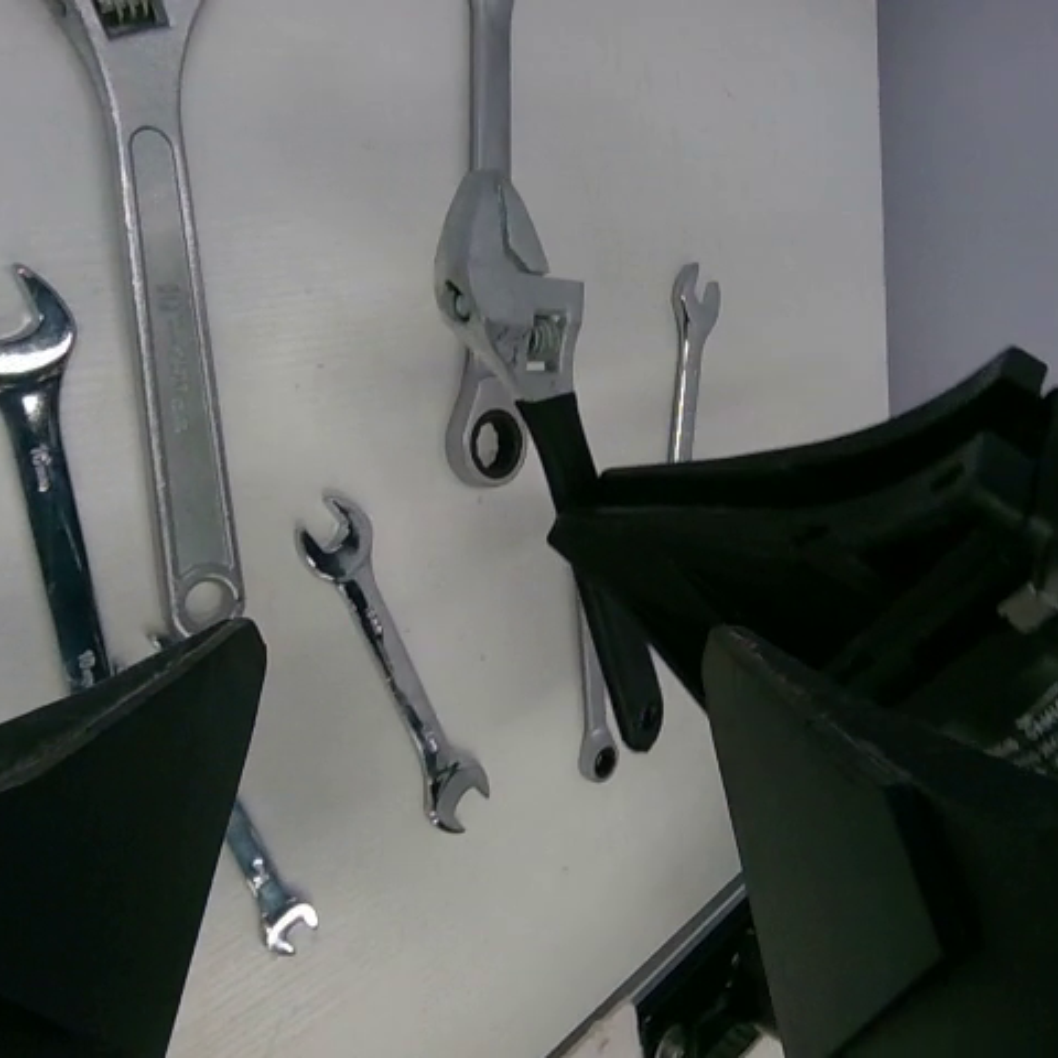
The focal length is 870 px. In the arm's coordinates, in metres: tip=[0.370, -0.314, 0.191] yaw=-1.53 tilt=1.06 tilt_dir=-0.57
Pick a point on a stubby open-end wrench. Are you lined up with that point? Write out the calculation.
Stubby open-end wrench: pixel (340, 560)
Going straight down, the gripper lands at: (120, 563)
Error right in the image ≈ 0.078 m
Error up in the image ≈ -0.005 m
Image right, in the arm's axes = (cos(yaw), sin(yaw)) = (cos(-1.53), sin(-1.53)) = (0.041, -0.999)
Image up, in the arm's axes = (-sin(yaw), cos(yaw)) = (0.999, 0.041)
Move = error right × image right + error up × image up = 0.078 × (0.041, -0.999) + (-0.005) × (0.999, 0.041) = (-0.002, -0.078) m
Target = tip + move = (0.370, -0.314) + (-0.002, -0.078) = (0.368, -0.392) m
Length of the move = √((-0.002)² + (-0.078)²) = 0.078 m
Lined up (within 0.02 m)? 0.078 ≥ 0.02, so no
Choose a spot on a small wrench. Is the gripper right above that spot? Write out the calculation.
Small wrench: pixel (697, 314)
Going straight down, the gripper lands at: (120, 563)
Error right in the image ≈ 0.286 m
Error up in the image ≈ 0.108 m
Image right, in the arm's axes = (cos(yaw), sin(yaw)) = (cos(-1.53), sin(-1.53)) = (0.041, -0.999)
Image up, in the arm's axes = (-sin(yaw), cos(yaw)) = (0.999, 0.041)
Move = error right × image right + error up × image up = 0.286 × (0.041, -0.999) + 0.108 × (0.999, 0.041) = (0.120, -0.281) m
Target = tip + move = (0.370, -0.314) + (0.120, -0.281) = (0.490, -0.595) m
Length of the move = √(0.120² + (-0.281)²) = 0.306 m
Lined up (within 0.02 m)? 0.306 ≥ 0.02, so no
